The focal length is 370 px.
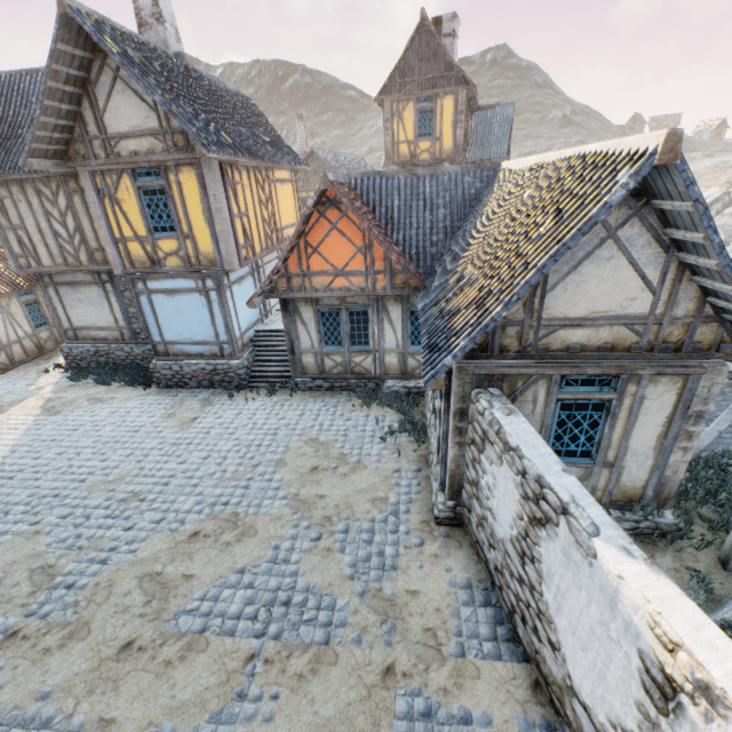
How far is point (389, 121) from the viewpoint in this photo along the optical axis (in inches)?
750

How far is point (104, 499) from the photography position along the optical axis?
8.40 meters

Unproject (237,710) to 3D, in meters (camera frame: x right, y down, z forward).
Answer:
(-1.70, 4.57, 4.85)

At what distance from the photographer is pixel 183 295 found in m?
11.6

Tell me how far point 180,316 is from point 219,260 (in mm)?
2463

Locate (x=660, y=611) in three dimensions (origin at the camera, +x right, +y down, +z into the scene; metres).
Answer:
(2.38, 1.98, 2.95)

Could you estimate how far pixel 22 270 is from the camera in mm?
12859

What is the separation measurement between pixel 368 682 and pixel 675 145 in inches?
295

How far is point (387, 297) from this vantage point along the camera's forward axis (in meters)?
10.7

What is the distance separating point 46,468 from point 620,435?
43.0 feet

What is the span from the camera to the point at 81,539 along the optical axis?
7441mm

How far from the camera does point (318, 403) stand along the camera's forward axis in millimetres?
11617

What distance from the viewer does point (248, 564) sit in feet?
22.1

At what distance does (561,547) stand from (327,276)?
8219 millimetres

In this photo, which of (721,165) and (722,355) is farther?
(721,165)

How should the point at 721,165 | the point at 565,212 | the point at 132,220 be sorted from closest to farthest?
the point at 565,212
the point at 132,220
the point at 721,165

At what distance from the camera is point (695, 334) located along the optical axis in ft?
18.2

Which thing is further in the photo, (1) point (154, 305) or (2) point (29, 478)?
(1) point (154, 305)

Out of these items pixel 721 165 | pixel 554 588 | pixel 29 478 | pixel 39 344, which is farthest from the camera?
pixel 721 165

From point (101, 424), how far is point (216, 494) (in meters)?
5.60

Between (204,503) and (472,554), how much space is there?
18.8ft

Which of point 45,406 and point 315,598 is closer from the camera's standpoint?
point 315,598

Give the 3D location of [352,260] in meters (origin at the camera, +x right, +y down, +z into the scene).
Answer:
(-0.35, -2.85, 9.87)
